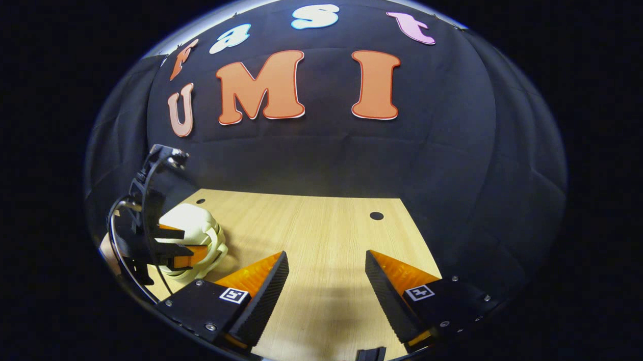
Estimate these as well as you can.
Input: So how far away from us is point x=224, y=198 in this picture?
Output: Roughly 70.2 cm from the viewpoint.
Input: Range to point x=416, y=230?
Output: Roughly 47.9 cm.
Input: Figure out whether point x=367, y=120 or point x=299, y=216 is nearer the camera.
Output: The nearer one is point x=367, y=120.
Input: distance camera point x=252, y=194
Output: The camera is 74.8 cm from point x=252, y=194.
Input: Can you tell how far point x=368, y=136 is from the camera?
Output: 54.4 cm or so.
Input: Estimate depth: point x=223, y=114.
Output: 51.4 cm from the camera.
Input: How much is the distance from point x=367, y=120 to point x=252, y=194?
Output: That's roughly 62.9 cm.
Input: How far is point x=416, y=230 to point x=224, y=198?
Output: Just about 85.5 cm.
